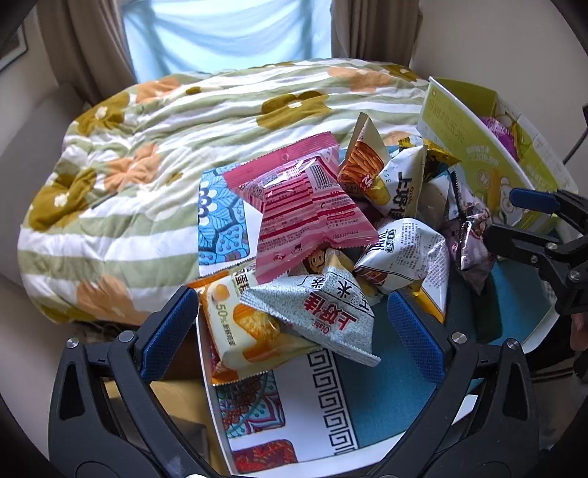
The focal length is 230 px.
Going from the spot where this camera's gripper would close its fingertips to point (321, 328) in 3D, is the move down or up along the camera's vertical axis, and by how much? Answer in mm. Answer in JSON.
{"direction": "down", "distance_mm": 41}

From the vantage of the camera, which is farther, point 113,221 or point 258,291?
point 113,221

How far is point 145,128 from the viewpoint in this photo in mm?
712

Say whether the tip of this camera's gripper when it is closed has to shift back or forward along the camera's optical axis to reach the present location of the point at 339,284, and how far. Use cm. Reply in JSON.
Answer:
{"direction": "forward", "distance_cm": 2.9}

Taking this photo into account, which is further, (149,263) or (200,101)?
(200,101)

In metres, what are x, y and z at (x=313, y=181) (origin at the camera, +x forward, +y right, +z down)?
(0.175, 0.016, -0.034)

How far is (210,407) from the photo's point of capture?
0.14 m

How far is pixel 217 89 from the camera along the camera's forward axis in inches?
30.68

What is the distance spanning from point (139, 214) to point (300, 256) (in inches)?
21.60

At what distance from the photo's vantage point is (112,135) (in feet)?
2.14

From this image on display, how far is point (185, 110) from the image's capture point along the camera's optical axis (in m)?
0.71

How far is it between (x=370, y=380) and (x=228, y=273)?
0.18m

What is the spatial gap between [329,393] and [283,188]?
0.656 feet

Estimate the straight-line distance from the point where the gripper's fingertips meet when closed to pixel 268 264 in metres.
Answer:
0.06

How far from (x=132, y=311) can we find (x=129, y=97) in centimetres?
91.3

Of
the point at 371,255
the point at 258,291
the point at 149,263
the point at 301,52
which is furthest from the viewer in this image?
the point at 301,52

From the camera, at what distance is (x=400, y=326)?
91mm

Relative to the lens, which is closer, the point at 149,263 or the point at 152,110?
the point at 149,263

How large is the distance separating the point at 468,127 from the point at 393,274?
25.3 cm

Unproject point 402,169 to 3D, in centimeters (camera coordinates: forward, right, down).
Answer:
(21.1, 11.2, -5.7)

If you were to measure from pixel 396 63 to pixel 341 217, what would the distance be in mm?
1540

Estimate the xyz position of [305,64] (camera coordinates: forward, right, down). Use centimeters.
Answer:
(92.6, 6.0, -79.6)

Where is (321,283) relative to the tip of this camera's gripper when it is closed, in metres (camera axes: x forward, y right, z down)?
(0.026, 0.020, 0.007)

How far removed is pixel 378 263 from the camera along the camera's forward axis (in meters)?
0.17

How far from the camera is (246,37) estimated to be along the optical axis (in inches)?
38.11

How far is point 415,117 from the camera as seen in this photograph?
2.280ft

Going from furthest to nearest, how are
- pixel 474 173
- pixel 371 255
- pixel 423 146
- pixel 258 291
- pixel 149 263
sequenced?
1. pixel 149 263
2. pixel 474 173
3. pixel 423 146
4. pixel 371 255
5. pixel 258 291
